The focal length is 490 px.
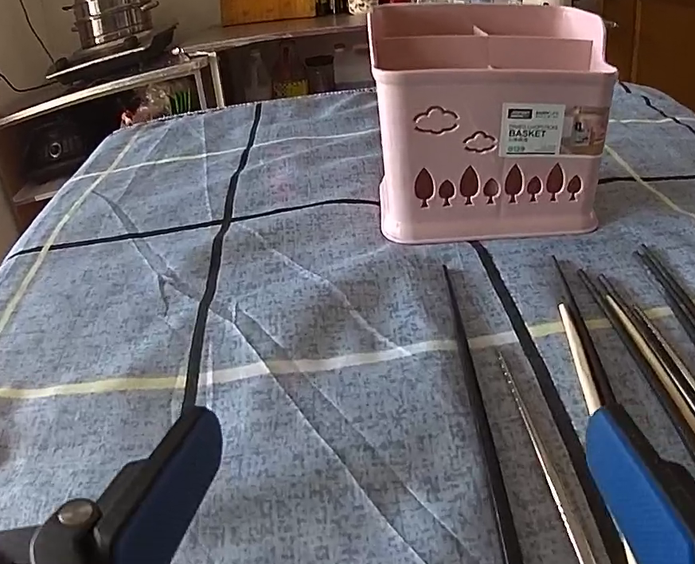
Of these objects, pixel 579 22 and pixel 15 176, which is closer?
pixel 579 22

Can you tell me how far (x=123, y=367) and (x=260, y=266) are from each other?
105mm

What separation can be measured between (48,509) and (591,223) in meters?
0.352

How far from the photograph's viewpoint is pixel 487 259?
279mm

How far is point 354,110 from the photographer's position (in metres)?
0.523

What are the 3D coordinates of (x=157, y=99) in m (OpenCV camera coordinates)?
(-0.534, -0.495, 1.212)

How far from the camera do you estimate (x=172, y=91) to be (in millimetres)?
1203

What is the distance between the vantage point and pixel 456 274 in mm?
271

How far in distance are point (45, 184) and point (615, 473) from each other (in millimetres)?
1589

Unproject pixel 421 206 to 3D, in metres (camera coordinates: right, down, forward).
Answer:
(0.046, -0.047, 0.299)

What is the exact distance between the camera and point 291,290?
10.69 inches

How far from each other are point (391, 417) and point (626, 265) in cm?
17.6

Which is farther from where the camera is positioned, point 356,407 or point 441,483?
point 356,407

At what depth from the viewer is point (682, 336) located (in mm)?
209

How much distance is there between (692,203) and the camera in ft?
1.018

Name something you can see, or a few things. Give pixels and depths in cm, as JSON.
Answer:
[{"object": "pink utensil basket", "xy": [492, 134], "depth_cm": 26.5}]

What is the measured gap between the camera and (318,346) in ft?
0.776

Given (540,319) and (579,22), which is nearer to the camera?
(540,319)
